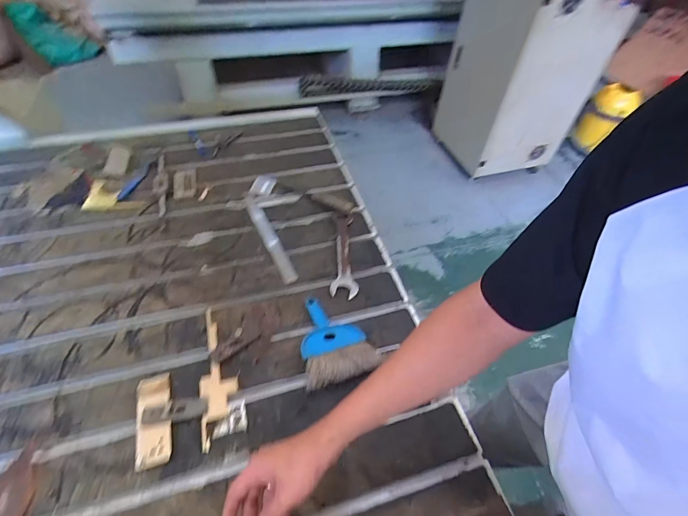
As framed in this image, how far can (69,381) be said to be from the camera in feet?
2.012

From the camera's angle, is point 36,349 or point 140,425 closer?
point 140,425

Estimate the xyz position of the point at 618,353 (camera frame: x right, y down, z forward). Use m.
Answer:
(0.214, 0.075, 0.276)

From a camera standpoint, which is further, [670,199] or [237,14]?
[237,14]

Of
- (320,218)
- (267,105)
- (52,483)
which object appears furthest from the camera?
(267,105)

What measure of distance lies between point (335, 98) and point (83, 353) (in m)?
2.089

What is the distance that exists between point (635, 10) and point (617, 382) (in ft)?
7.533

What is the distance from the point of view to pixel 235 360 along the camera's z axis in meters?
0.634

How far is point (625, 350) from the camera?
26.9 cm

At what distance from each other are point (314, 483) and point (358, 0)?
2.431 metres

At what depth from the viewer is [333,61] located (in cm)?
232.1

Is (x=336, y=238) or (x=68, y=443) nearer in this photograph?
(x=68, y=443)

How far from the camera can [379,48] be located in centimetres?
236.7

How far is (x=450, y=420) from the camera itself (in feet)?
1.923

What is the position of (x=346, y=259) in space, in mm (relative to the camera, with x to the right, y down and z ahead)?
(5, 4, 783)

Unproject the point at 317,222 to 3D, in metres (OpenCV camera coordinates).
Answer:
(-0.067, -0.087, 0.875)

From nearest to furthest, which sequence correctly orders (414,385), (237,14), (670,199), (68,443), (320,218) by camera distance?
(670,199) < (414,385) < (68,443) < (320,218) < (237,14)

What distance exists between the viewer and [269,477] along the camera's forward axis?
39.1 centimetres

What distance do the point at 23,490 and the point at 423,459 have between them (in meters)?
0.586

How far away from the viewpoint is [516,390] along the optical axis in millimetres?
673

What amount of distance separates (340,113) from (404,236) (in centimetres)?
102.6

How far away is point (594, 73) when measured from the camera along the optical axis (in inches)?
73.99

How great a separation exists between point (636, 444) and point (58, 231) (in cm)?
108.6
